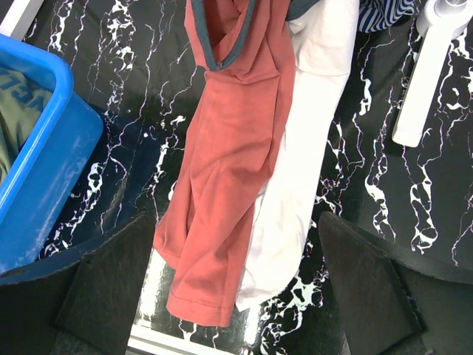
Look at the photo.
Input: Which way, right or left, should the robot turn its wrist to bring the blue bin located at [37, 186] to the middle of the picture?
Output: left
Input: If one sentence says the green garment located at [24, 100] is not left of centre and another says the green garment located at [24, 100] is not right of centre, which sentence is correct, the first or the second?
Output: the second
